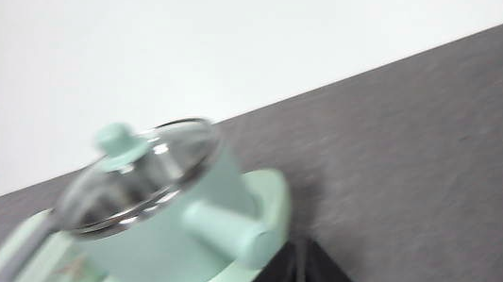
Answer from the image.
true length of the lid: 14.5 centimetres
